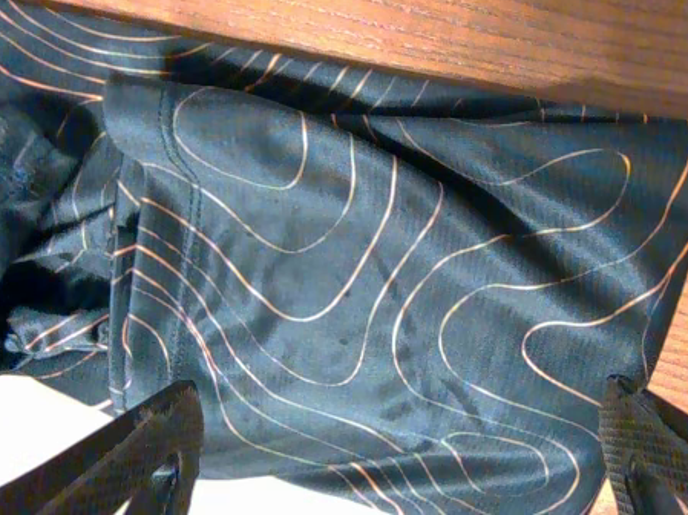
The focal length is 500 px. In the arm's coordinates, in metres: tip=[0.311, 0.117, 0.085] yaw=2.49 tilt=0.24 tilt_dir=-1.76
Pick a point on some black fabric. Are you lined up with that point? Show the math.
Black fabric: pixel (365, 246)
Where the gripper would land: (423, 281)
Gap right in the picture ≈ -0.021 m
Gap up in the picture ≈ 0.011 m
Picture right, in the arm's axes = (cos(yaw), sin(yaw)) = (cos(2.49), sin(2.49)) = (-0.795, 0.606)
Picture up, in the arm's axes = (-sin(yaw), cos(yaw)) = (-0.606, -0.795)
Move = gap right × picture right + gap up × picture up = -0.021 × (-0.795, 0.606) + 0.011 × (-0.606, -0.795) = (0.010, -0.021) m
New position = tip + move = (0.311, 0.117) + (0.010, -0.021) = (0.321, 0.096) m
Distance to move = √(0.010² + (-0.021)²) = 0.023 m
Lined up (within 0.02 m)? 0.023 ≥ 0.02, so no
